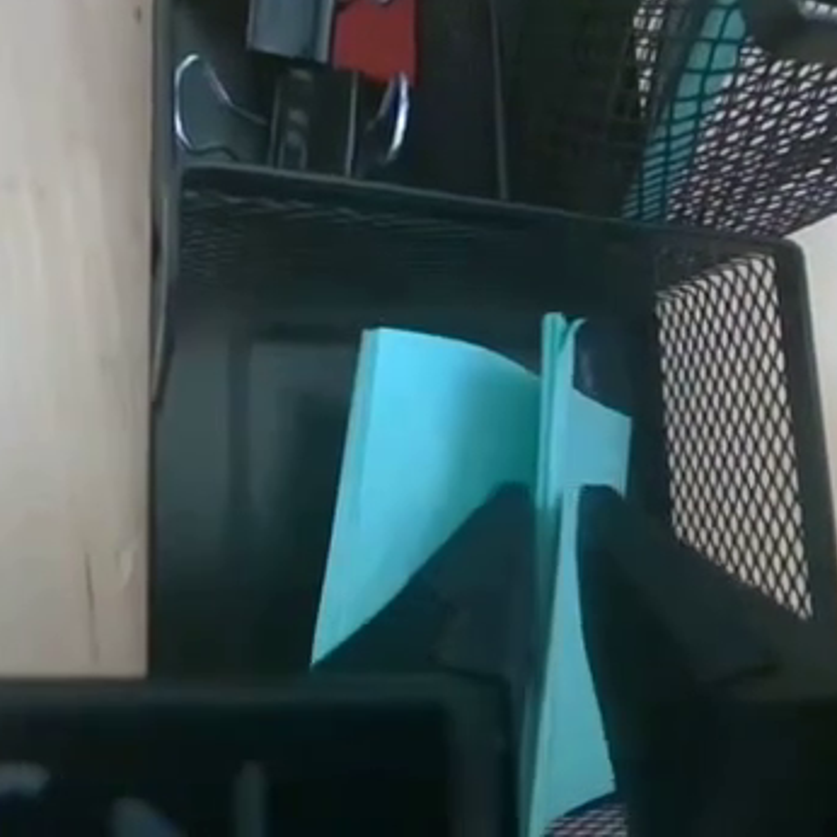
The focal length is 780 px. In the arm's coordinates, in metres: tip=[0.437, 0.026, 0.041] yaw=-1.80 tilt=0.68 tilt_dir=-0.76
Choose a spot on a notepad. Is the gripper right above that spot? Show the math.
Notepad: at (436, 489)
Where the gripper would land: (445, 542)
Offset right in the image ≈ -0.016 m
Offset up in the image ≈ 0.007 m
Image right, in the arm's axes = (cos(yaw), sin(yaw)) = (cos(-1.80), sin(-1.80)) = (-0.227, -0.974)
Image up, in the arm's axes = (-sin(yaw), cos(yaw)) = (0.974, -0.227)
Move = offset right × image right + offset up × image up = -0.016 × (-0.227, -0.974) + 0.007 × (0.974, -0.227) = (0.010, 0.014) m
Goal = tip + move = (0.437, 0.026) + (0.010, 0.014) = (0.447, 0.040) m
Length of the move = √(0.010² + 0.014²) = 0.017 m
Lined up (within 0.02 m)? 0.017 < 0.02, so yes
